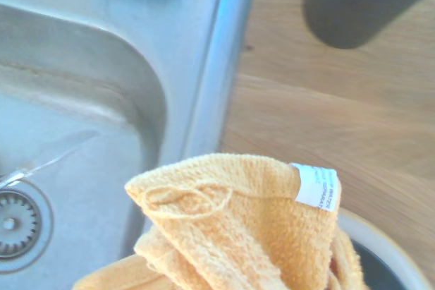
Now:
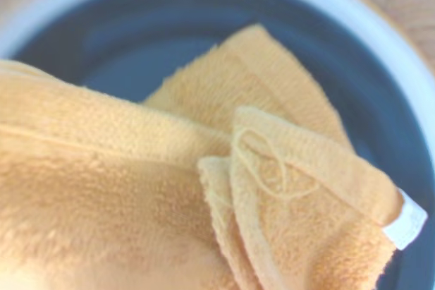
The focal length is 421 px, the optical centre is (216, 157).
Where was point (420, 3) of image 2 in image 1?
out of view
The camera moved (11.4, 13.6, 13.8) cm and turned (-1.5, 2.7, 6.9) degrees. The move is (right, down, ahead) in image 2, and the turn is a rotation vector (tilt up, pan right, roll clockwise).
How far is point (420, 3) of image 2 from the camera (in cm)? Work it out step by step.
In image 1: out of view, so can't triangulate
Depth ≈ 23.0 cm
